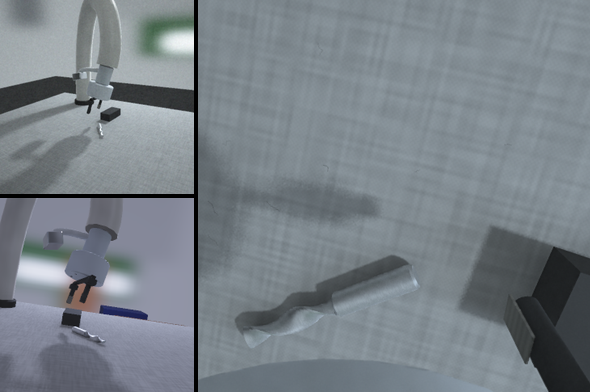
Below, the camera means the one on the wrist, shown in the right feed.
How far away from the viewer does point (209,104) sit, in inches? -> 6.4 in
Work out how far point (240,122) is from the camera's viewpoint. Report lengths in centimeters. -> 16.4 cm
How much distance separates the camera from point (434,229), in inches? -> 6.5 in
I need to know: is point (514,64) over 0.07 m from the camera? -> yes
